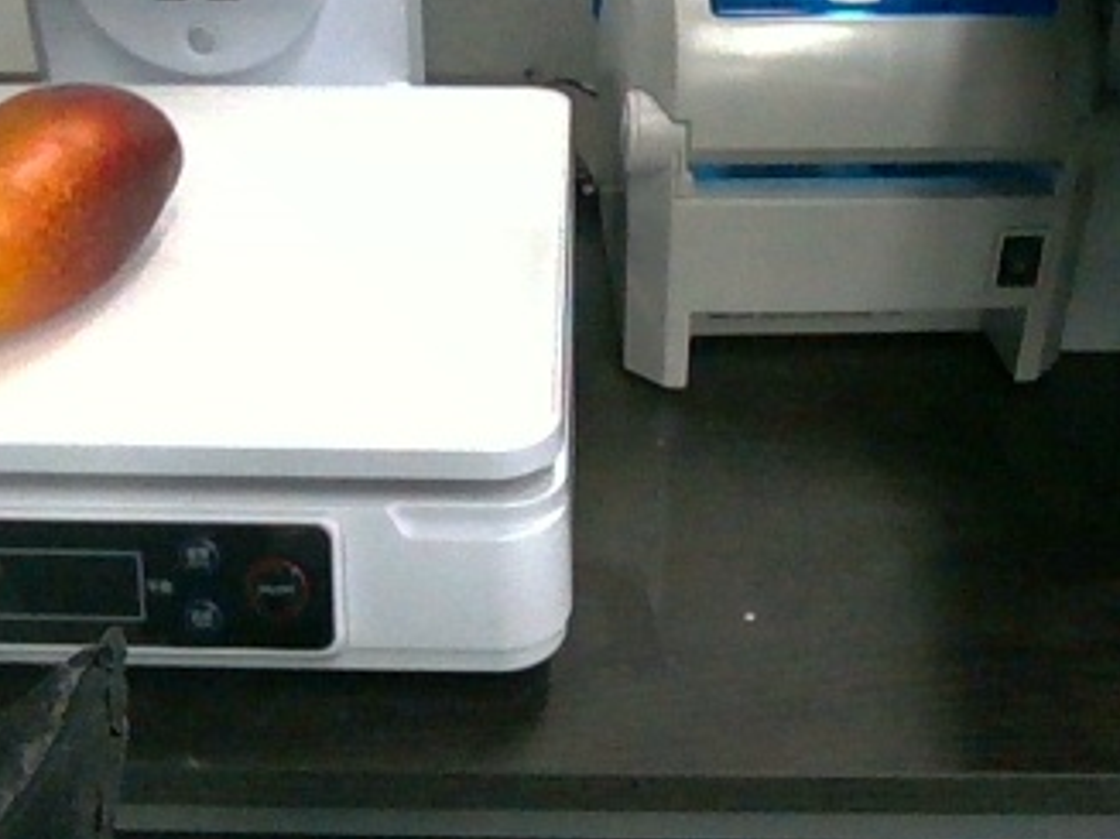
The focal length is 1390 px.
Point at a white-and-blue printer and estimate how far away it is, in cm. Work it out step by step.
Position in the image: (847, 104)
Endpoints: (613, 132), (1093, 123)
Apparent size = √((1093 − 613)² + (132 − 123)²) = 480 px
Actual size ≈ 17.3 cm
Distance = focal length × actual size ÷ apparent size = 1390 × 17.3 ÷ 480 = 50.1 cm
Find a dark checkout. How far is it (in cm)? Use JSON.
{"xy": [899, 553], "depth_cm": 46.6}
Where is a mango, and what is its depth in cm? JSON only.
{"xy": [15, 207], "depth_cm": 38.5}
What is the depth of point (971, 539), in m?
0.47
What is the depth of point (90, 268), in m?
0.41
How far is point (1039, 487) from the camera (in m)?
0.50
